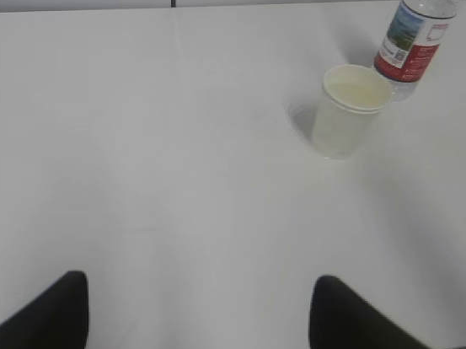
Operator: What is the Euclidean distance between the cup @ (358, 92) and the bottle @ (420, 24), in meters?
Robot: 0.106 meters
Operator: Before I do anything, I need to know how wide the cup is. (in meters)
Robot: 0.056 meters
